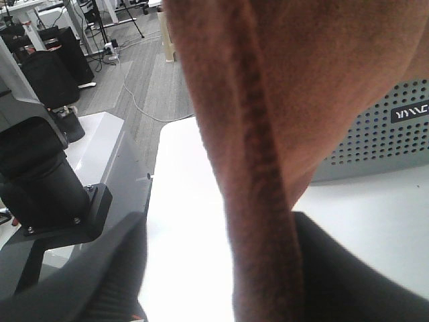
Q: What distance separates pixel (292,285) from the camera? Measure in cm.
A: 9
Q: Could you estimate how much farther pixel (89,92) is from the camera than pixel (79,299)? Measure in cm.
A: 260
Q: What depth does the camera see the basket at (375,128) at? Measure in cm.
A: 42
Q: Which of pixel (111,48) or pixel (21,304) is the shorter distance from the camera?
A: pixel (21,304)
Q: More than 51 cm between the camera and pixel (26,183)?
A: no
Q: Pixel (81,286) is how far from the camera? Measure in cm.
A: 7
